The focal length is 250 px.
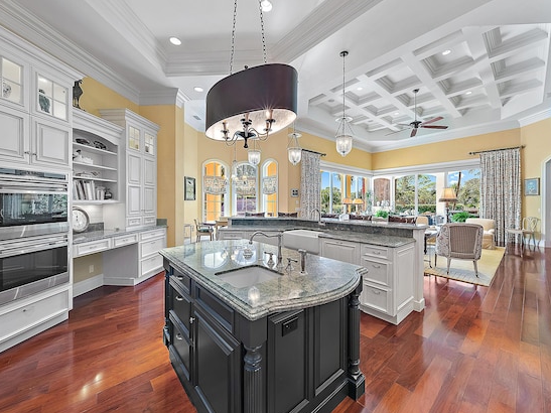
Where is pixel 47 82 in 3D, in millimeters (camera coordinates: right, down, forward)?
(-2490, -1371, 2872)

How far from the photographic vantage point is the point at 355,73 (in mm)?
4301

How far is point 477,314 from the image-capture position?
116 inches

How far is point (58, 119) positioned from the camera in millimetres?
2983

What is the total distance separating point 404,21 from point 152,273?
542 centimetres

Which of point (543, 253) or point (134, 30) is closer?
point (134, 30)

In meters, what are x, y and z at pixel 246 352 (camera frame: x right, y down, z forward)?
(-0.14, 0.72, 1.25)

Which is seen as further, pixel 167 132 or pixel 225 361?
pixel 167 132

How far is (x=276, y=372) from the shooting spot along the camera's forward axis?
1321 millimetres

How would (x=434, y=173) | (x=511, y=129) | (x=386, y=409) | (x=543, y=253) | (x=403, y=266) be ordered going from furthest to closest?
(x=434, y=173) > (x=511, y=129) > (x=543, y=253) > (x=403, y=266) > (x=386, y=409)

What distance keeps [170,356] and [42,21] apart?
14.0 feet

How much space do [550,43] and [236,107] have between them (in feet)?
17.4

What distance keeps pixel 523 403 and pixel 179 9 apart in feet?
17.3

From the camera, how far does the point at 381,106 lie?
24.3 feet

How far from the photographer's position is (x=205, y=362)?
1.55m

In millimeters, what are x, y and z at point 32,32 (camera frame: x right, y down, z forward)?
(-2995, -2157, 3245)

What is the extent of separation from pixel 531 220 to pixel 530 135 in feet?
7.92

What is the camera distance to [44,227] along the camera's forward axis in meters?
2.79

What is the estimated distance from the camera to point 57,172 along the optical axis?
9.66 feet

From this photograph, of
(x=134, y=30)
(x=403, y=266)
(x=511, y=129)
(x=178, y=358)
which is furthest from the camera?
(x=511, y=129)

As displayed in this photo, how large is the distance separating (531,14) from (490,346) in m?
3.78

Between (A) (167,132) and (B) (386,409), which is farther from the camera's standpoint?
(A) (167,132)

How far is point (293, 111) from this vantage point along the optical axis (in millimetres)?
1687
